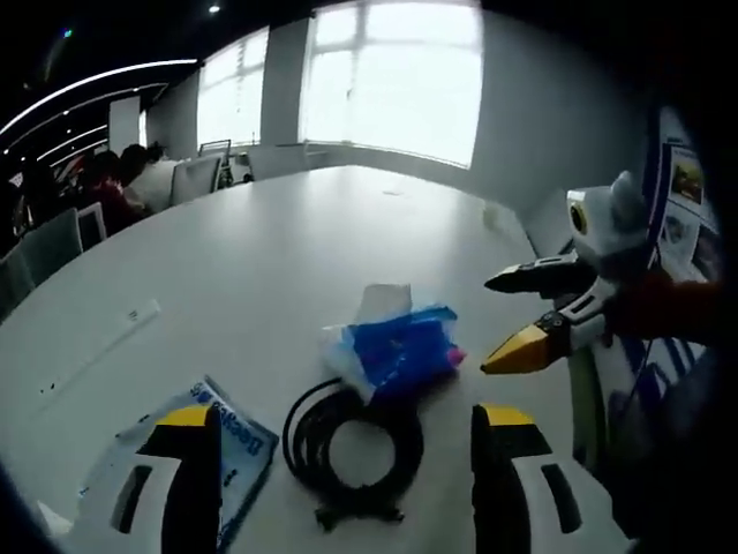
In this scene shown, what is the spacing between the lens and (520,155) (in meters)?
1.257

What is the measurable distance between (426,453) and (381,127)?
84.87 inches

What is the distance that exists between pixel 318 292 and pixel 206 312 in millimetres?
166

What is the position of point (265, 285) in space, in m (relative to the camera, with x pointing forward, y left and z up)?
(0.346, 0.143, 0.011)

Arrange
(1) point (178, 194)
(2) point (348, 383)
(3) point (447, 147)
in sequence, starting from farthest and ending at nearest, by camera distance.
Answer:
(3) point (447, 147) → (1) point (178, 194) → (2) point (348, 383)

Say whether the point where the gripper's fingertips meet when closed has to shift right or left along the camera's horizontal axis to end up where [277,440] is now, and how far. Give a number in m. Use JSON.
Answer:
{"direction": "left", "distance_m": 0.070}

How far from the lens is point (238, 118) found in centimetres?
217.8

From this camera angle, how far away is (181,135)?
8.287 feet

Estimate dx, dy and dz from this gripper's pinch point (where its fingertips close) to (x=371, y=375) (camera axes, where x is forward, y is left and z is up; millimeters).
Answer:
(68, -11, -17)

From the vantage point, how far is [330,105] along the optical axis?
5.703 ft

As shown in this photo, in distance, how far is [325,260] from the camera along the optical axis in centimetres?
40.8

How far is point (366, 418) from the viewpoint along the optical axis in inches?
7.92

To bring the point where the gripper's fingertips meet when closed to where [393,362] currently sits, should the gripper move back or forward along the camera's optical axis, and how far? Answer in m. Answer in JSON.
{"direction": "forward", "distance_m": 0.073}

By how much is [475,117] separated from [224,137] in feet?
9.920

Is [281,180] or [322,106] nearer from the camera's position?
[281,180]

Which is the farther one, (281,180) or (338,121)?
(338,121)

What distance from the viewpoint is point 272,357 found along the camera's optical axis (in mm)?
248

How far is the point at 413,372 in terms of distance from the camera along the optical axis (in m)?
0.202

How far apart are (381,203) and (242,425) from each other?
0.645 meters

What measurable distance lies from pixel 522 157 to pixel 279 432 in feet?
6.437

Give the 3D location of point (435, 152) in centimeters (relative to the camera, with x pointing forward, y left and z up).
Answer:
(164.3, -58.7, 110.7)

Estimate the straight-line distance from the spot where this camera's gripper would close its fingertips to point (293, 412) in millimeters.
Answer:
114

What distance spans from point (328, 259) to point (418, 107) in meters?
1.815

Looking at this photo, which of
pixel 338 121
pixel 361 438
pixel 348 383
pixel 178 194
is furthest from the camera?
pixel 338 121

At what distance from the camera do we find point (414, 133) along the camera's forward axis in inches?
63.68

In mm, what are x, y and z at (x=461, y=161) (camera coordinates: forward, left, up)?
(1583, -783, 1024)

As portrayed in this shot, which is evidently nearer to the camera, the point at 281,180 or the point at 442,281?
the point at 442,281
